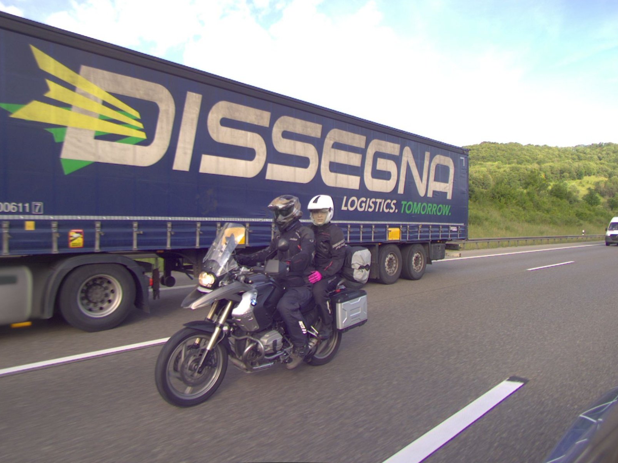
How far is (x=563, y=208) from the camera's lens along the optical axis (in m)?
79.3

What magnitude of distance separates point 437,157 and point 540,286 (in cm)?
428

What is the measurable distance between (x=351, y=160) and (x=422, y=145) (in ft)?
10.2

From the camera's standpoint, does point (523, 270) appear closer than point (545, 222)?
Yes

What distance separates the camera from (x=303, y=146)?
7.91 meters

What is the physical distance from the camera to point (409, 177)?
10615mm

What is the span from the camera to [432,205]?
11.5 m

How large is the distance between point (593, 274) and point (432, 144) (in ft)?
22.9

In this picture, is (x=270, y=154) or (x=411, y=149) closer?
(x=270, y=154)

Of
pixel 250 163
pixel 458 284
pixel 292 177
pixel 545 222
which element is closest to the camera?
pixel 250 163

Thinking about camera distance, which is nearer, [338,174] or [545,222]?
[338,174]

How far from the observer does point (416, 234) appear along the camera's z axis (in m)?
10.9

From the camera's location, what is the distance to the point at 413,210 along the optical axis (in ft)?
35.4

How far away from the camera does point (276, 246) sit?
3759 millimetres

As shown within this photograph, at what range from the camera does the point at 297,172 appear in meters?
7.81

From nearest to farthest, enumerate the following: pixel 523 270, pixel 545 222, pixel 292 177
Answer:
pixel 292 177, pixel 523 270, pixel 545 222

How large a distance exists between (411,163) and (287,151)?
448 cm

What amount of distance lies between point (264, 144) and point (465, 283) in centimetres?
678

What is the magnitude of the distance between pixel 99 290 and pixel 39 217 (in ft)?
4.49

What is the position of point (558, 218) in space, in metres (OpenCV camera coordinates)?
(39.40, -1.99, 63.51)

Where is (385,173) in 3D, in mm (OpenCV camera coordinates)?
(1921, -1421, 9863)

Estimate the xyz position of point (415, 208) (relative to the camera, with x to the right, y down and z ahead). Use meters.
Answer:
(2.93, -0.61, 10.85)

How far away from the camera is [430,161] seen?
11.4m
